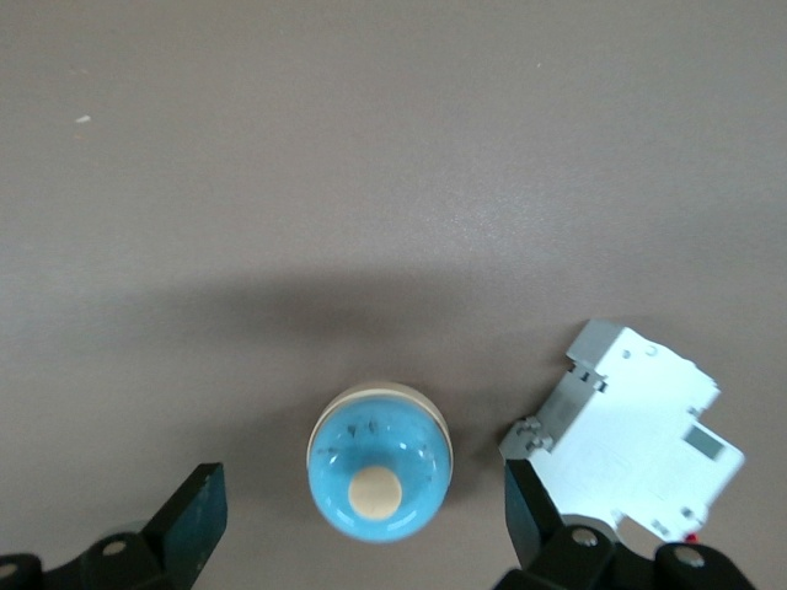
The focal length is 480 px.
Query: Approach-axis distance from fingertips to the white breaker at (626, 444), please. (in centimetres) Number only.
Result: 1.2
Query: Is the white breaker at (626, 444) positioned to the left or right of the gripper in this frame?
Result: right
